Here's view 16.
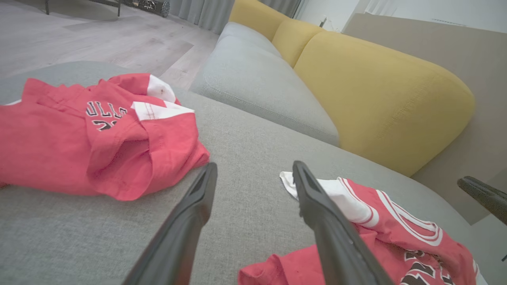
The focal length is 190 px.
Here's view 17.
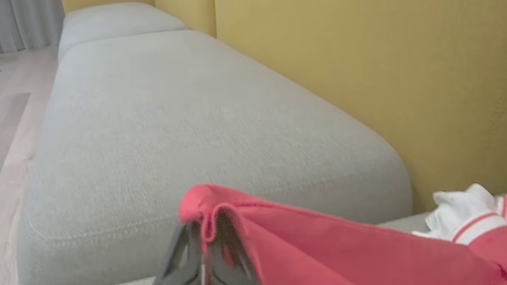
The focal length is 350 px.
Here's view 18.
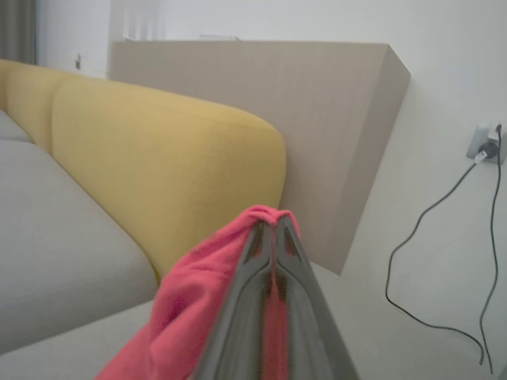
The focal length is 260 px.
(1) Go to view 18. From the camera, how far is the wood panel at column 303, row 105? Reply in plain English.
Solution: About 28.1in from the camera.
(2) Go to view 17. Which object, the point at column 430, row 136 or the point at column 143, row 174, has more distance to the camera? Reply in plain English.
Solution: The point at column 430, row 136 is deeper.
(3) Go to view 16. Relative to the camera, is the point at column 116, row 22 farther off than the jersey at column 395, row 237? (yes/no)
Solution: Yes
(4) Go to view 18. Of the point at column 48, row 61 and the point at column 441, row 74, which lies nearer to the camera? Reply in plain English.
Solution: Going with the point at column 441, row 74.
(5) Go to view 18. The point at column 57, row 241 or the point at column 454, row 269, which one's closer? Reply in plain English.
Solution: I'd say the point at column 57, row 241.
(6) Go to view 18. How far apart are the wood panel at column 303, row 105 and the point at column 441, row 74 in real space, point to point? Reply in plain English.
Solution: 16.6in
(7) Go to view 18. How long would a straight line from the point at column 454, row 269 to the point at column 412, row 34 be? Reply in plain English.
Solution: Approximately 28.6in.
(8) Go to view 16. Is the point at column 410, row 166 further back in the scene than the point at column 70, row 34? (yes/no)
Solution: No
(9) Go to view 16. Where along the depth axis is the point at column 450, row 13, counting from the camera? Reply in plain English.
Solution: About 41.6in from the camera.
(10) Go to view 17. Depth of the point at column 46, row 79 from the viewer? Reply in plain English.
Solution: That's 83.0in.
